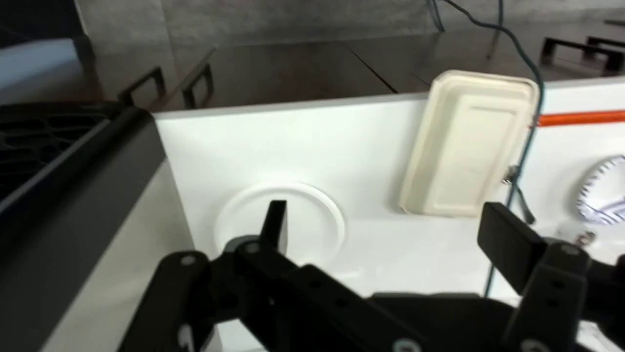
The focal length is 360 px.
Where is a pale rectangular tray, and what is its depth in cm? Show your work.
Location: (471, 156)
Endpoints: (449, 216), (491, 74)
Size in pixels = sqrt((491 - 449)^2 + (216 - 74)^2) = 148 px
Real size: about 21.6 cm
Depth = focal length * real size / size in pixels = 360 * 21.6 / 148 = 52.5 cm
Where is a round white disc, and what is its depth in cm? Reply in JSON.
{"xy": [313, 225], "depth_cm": 63.5}
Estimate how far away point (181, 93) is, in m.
0.628
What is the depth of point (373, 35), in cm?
141.7
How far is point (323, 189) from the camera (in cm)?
60.0
